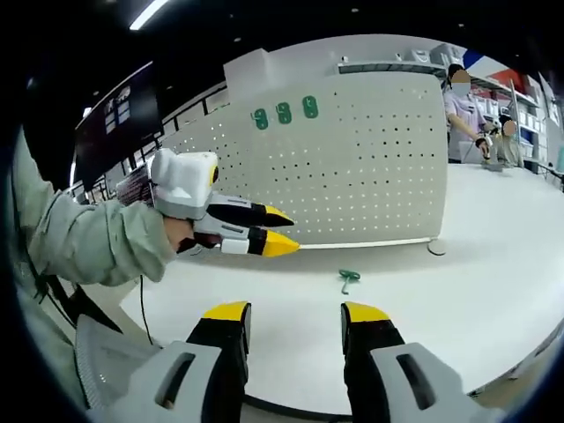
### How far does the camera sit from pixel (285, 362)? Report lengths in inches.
8.1 in

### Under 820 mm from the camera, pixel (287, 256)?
yes

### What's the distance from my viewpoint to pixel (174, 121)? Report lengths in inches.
139.8 in

